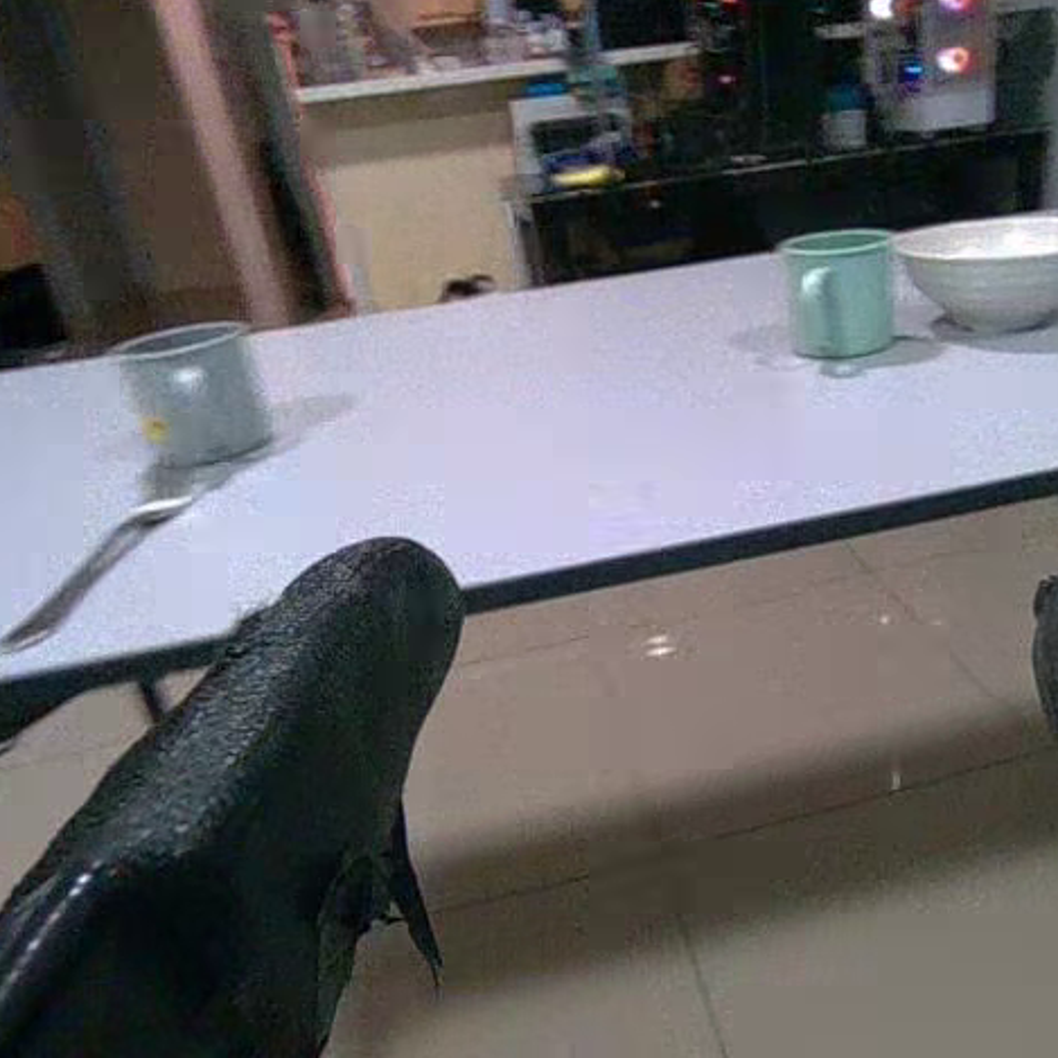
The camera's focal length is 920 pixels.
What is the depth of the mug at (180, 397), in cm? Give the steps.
Real size: about 7.7 cm
Edges: (137, 409), (255, 379)
Size in pixels = sqrt((255 - 137)^2 + (409 - 379)^2) = 122 px
Distance from the camera = focal length * real size / size in pixels = 920 * 7.7 / 122 = 58.1 cm
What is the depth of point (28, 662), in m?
0.396
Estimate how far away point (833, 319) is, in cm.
65.1
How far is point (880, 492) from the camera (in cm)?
46.0
